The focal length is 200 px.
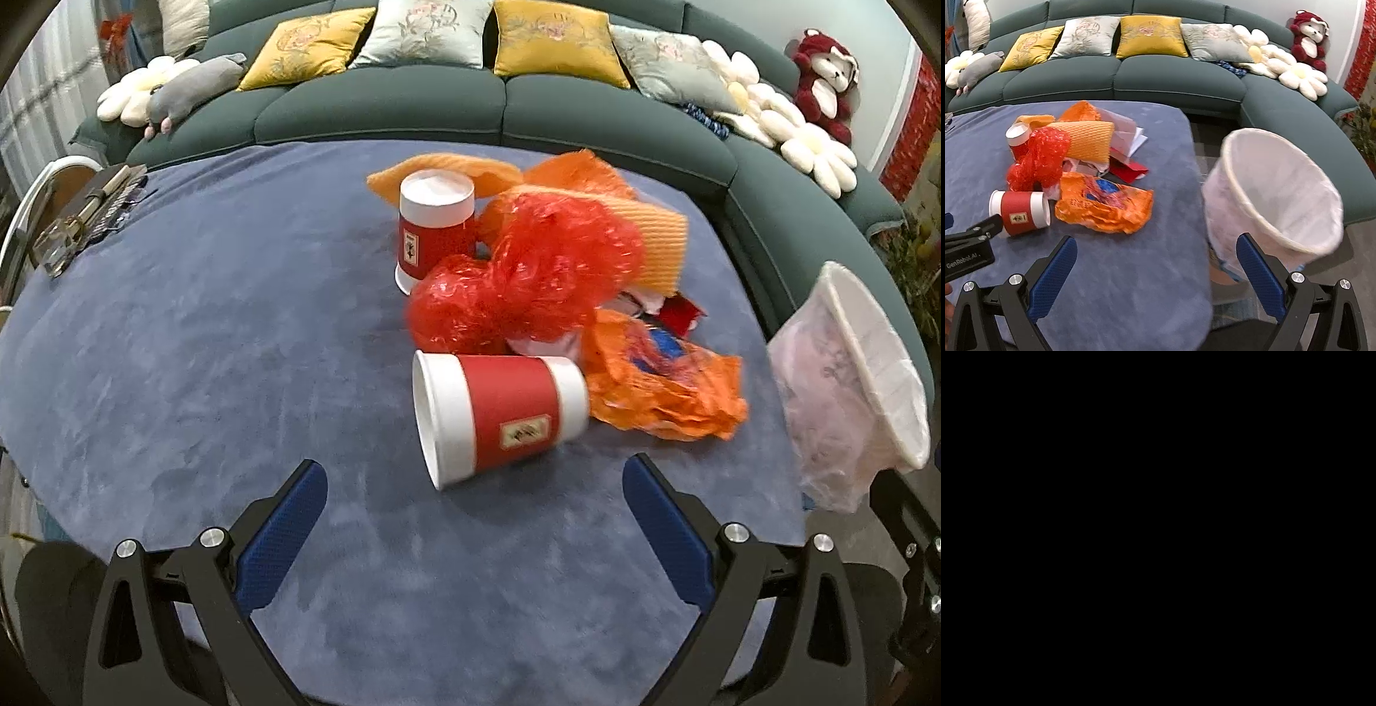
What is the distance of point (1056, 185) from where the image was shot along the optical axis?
10.77 inches

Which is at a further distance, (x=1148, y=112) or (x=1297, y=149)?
(x=1148, y=112)

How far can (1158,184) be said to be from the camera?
337 mm

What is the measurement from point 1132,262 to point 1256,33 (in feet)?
5.644

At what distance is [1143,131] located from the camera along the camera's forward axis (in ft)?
1.434

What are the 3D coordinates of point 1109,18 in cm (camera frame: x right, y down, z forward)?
(-35.1, -110.3, 101.7)

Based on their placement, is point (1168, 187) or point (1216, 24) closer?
point (1168, 187)

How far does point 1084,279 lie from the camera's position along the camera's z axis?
214 mm

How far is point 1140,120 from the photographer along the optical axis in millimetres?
469

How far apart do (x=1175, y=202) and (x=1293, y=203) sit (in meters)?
0.263

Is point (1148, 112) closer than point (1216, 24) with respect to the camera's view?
Yes

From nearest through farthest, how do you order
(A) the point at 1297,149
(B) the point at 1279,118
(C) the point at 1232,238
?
(C) the point at 1232,238
(A) the point at 1297,149
(B) the point at 1279,118

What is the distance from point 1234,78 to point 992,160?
1137 millimetres

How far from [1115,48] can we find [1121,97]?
471 millimetres

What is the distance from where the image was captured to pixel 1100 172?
0.326 m

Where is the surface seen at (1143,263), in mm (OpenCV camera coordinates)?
(-21, 115, 242)

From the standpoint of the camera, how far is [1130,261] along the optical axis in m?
0.241

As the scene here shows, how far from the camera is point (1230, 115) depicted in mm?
1026

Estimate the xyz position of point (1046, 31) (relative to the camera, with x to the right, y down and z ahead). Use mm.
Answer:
(-829, -1073, 976)

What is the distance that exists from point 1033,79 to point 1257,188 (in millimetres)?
1169

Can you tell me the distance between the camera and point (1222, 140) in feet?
3.917

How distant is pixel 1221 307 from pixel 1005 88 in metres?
1.522

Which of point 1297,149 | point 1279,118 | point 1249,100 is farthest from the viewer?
point 1249,100
